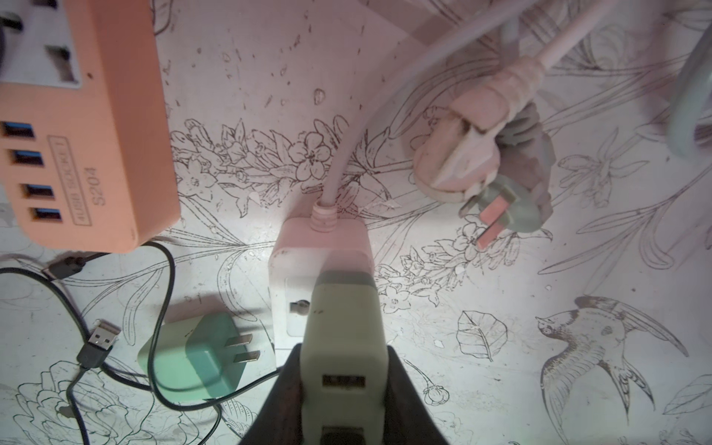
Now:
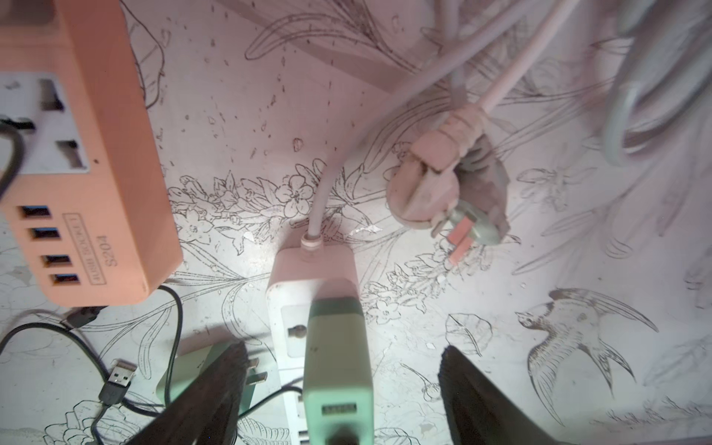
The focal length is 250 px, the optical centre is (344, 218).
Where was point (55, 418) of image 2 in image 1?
[30, 376]
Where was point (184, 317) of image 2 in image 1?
[176, 281]
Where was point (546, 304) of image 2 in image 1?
[570, 311]
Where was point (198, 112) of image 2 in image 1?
[212, 46]
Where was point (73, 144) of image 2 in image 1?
[66, 52]
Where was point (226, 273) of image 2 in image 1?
[225, 236]
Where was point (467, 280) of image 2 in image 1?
[488, 274]
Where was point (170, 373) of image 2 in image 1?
[155, 340]
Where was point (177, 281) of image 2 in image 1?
[171, 239]
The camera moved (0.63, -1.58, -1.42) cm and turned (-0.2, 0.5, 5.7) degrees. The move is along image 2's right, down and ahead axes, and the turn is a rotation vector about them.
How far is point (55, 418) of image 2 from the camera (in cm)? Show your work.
In image 1: (30, 376)
Lens distortion: small, but non-square pixels can throw off triangulation
Depth by eye: about 19.0 cm
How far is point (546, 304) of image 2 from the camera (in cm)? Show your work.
In image 1: (570, 311)
Lens distortion: small
With the camera's turn undone = (570, 311) rotated by (0.2, -0.5, -5.7) degrees = (574, 287)
Disparity in x = 574 - 546 = 28 px
Pixels from centre = 574 - 344 = 230 px
Depth = (focal length * move right - pixels from centre * move ahead) / disparity = (250 * 0.63 - 230 * (-1.42)) / 28 = (157.5 - (-326.6)) / 28 = 484.1 / 28 = 17.3 cm
